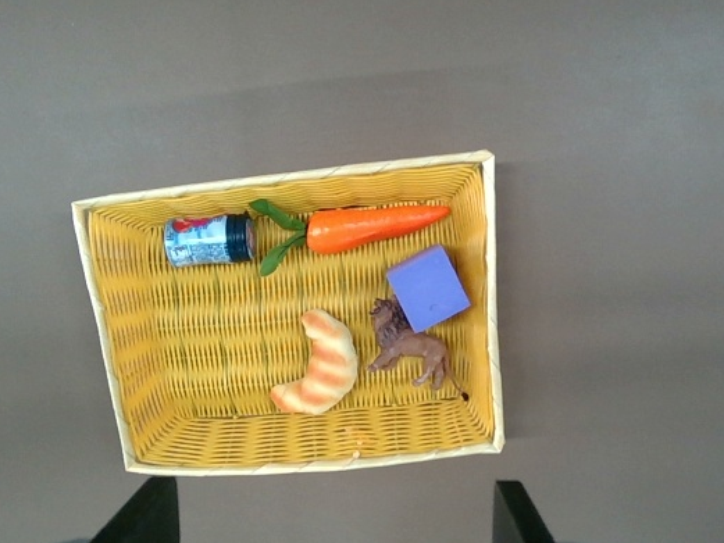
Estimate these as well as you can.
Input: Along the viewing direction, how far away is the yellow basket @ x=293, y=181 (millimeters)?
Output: About 492 mm
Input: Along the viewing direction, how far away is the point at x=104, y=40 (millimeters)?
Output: About 549 mm
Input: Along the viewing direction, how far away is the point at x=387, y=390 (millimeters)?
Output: About 577 mm
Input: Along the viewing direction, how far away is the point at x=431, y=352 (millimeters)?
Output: About 543 mm
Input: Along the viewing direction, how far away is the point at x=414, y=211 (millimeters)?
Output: About 529 mm
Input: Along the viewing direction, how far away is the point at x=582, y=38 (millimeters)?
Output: About 523 mm
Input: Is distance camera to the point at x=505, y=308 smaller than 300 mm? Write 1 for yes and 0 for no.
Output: 0
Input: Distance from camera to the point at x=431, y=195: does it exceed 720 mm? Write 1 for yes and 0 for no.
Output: 0
